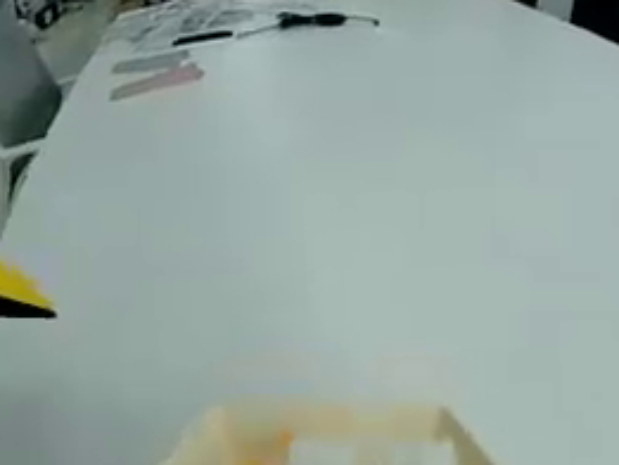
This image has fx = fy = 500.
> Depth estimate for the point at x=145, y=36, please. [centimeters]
around 98.2 cm
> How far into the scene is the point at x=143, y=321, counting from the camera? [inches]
around 13.0 in
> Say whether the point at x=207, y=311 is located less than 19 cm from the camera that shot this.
no
